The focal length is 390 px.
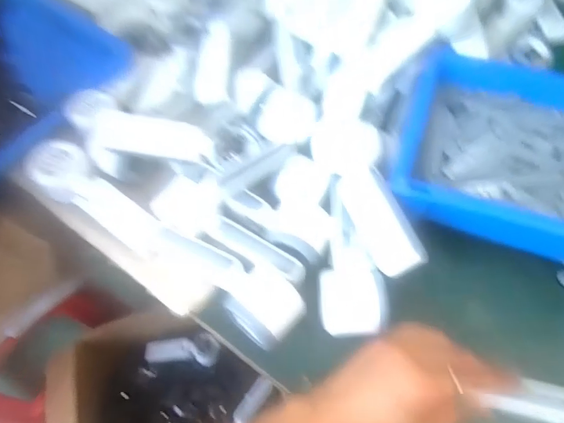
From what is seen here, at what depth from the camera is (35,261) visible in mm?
605

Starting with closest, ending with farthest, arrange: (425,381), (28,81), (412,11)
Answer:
(425,381)
(412,11)
(28,81)

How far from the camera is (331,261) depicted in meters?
0.39

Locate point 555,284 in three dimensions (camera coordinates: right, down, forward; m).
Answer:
(0.278, 0.074, 0.402)

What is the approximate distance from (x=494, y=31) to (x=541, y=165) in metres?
0.27

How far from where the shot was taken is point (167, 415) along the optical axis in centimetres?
83.5

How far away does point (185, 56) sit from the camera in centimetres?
54.4

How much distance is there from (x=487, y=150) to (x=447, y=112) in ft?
0.21

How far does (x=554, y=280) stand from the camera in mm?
401

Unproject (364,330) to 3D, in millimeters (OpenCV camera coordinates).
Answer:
(75, 108, 357)

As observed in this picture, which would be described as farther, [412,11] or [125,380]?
[125,380]

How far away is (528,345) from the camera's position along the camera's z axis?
0.40 m

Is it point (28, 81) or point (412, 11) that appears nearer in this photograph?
point (412, 11)

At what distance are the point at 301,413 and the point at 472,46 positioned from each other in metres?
0.44

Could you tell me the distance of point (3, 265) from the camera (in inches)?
22.01

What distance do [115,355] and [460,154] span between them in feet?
2.53

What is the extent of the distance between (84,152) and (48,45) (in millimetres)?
251

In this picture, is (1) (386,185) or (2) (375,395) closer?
(2) (375,395)

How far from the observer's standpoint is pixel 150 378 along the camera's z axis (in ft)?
2.82

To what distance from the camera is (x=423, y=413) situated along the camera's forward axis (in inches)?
11.40

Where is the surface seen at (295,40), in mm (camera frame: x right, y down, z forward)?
(16, -206, 475)

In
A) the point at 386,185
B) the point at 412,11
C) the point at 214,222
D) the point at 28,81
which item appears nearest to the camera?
the point at 386,185

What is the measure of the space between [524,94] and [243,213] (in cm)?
34.6
